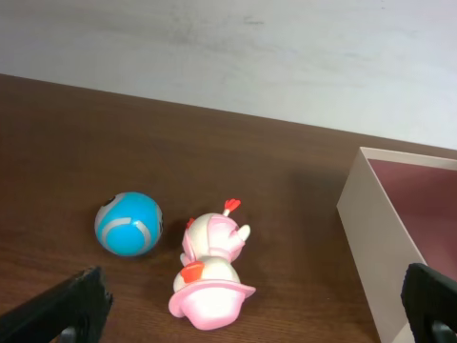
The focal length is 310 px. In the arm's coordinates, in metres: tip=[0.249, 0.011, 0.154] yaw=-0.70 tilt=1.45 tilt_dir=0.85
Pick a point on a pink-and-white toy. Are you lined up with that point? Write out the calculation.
Pink-and-white toy: pixel (210, 294)
Going straight down, the gripper lands: below the picture
Gap right in the picture ≈ -0.015 m
Gap up in the picture ≈ 0.080 m
Picture right, in the arm's axes = (cos(yaw), sin(yaw)) = (cos(-0.70), sin(-0.70)) = (0.765, -0.644)
Picture up, in the arm's axes = (-sin(yaw), cos(yaw)) = (0.644, 0.765)
Move = gap right × picture right + gap up × picture up = -0.015 × (0.765, -0.644) + 0.080 × (0.644, 0.765) = (0.040, 0.071) m
Goal = tip + move = (0.249, 0.011) + (0.040, 0.071) = (0.289, 0.082) m
Length of the move = √(0.040² + 0.071²) = 0.081 m
Lined up (within 0.02 m)? 0.081 ≥ 0.02, so no
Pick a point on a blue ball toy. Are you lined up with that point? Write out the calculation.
Blue ball toy: pixel (129, 215)
Going straight down, the gripper lands: below the picture
Gap right in the picture ≈ -0.094 m
Gap up in the picture ≈ 0.140 m
Picture right, in the arm's axes = (cos(yaw), sin(yaw)) = (cos(-0.70), sin(-0.70)) = (0.765, -0.644)
Picture up, in the arm's axes = (-sin(yaw), cos(yaw)) = (0.644, 0.765)
Move = gap right × picture right + gap up × picture up = -0.094 × (0.765, -0.644) + 0.140 × (0.644, 0.765) = (0.018, 0.168) m
Goal = tip + move = (0.249, 0.011) + (0.018, 0.168) = (0.267, 0.179) m
Length of the move = √(0.018² + 0.168²) = 0.169 m
Lined up (within 0.02 m)? 0.169 ≥ 0.02, so no
